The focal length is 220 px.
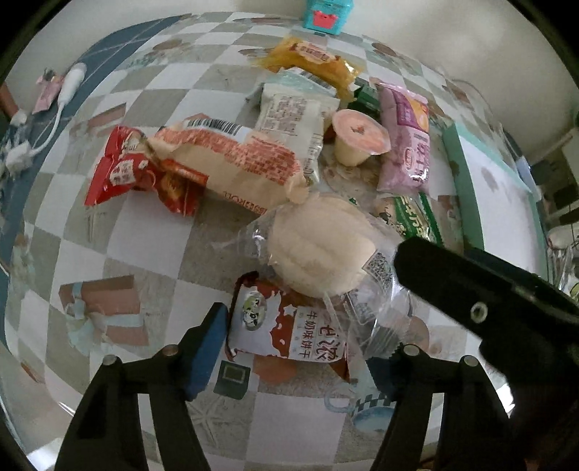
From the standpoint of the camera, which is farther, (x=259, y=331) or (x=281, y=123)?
(x=281, y=123)

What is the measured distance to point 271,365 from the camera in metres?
0.128

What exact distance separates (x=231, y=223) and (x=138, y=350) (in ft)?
0.366

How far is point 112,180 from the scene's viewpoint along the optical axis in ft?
0.318

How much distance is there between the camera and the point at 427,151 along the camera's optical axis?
5.92 inches

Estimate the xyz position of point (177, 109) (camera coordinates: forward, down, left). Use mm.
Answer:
(165, -136, 108)

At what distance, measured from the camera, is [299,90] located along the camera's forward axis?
154 millimetres

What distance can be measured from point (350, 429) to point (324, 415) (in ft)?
0.093

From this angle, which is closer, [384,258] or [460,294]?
[460,294]

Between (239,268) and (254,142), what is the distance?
0.258 feet

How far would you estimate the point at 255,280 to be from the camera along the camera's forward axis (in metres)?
0.119

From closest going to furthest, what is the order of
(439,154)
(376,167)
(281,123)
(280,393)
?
(280,393), (281,123), (376,167), (439,154)

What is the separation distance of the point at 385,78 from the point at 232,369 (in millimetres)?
388

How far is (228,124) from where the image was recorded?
10.3 cm

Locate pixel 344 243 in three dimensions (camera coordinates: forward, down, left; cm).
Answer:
(10.3, -0.3, -2.6)

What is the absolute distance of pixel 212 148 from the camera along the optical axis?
0.101m

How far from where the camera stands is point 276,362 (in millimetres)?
129

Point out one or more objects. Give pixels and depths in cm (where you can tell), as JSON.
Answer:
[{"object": "white cable", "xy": [68, 83]}, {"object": "red-and-white biscuit packet", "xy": [285, 330], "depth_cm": 11.1}, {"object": "beige roll packet", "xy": [235, 159], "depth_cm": 10.4}, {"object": "yellow packet", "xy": [308, 58], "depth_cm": 15.9}, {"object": "red packet", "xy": [122, 170], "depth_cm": 9.7}, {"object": "pale bun", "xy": [318, 246], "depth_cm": 10.5}]
